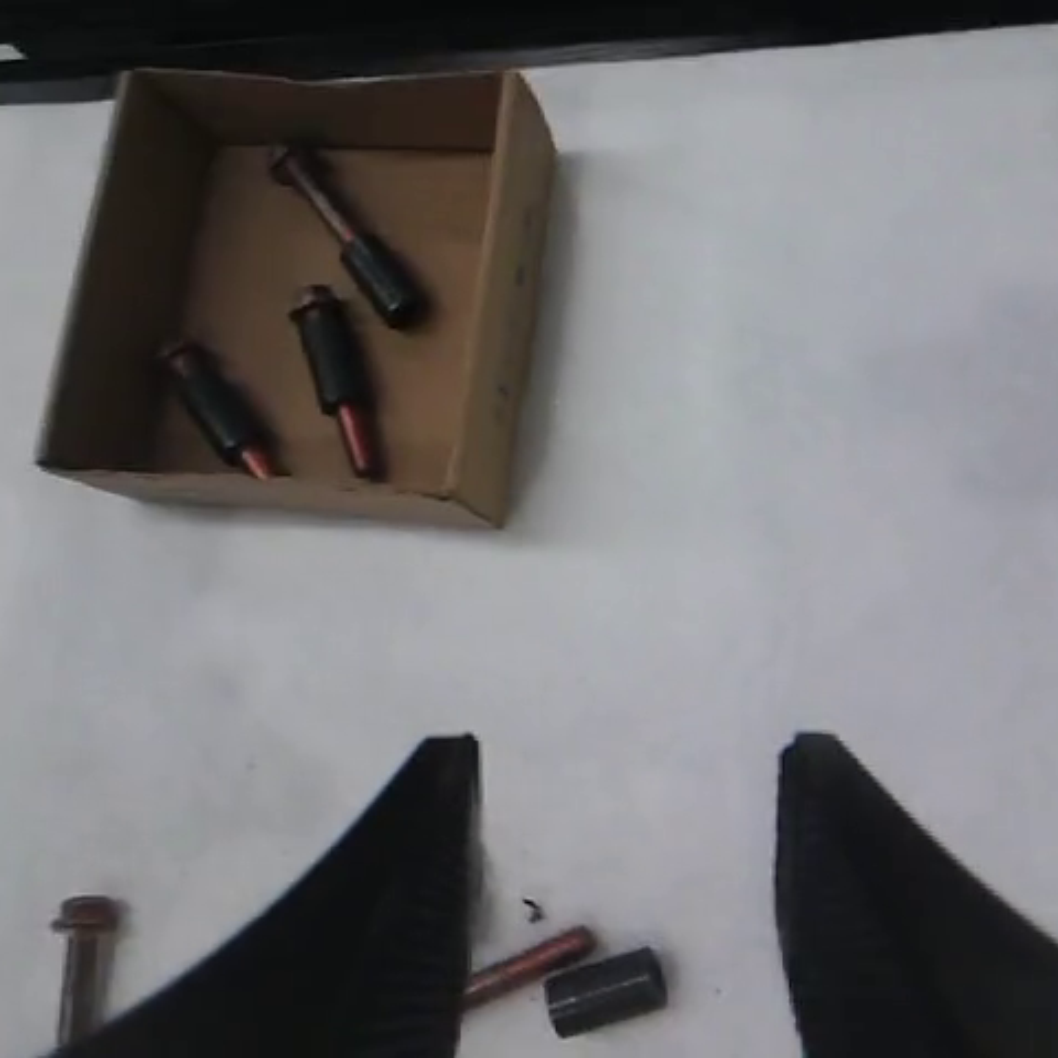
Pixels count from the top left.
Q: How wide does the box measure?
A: about 15.6 cm
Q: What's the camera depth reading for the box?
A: about 35.4 cm
